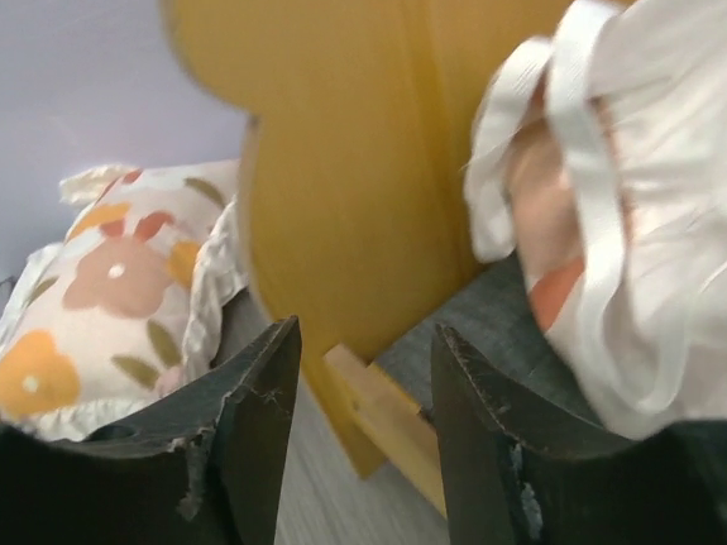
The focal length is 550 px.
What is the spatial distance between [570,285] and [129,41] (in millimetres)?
414

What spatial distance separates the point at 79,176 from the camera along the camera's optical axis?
479mm

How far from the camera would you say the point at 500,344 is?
8.98 inches

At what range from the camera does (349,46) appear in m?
0.168

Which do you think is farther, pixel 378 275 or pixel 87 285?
pixel 87 285

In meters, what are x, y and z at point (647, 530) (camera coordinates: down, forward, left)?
(0.019, 0.040, -0.021)

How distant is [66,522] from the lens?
0.044 metres

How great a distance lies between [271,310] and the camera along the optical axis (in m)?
0.194

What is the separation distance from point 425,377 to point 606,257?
0.096m

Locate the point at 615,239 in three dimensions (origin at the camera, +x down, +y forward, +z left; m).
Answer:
(-0.009, 0.153, -0.071)

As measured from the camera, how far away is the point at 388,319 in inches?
9.28

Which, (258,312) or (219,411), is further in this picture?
(258,312)

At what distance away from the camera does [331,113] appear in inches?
6.84

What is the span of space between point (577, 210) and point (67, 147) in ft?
1.464

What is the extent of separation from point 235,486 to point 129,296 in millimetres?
277

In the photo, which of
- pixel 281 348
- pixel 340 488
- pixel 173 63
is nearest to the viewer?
pixel 281 348

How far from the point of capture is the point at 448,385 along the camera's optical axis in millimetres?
111

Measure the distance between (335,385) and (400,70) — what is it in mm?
126

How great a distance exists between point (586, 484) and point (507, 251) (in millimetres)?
155

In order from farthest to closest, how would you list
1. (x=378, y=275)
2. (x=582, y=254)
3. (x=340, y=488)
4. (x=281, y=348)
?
1. (x=340, y=488)
2. (x=378, y=275)
3. (x=582, y=254)
4. (x=281, y=348)

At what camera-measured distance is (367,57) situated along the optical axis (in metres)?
0.173

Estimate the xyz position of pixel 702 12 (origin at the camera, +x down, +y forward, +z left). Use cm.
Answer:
(-6.2, 12.8, -8.1)

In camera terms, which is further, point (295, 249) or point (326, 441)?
point (326, 441)
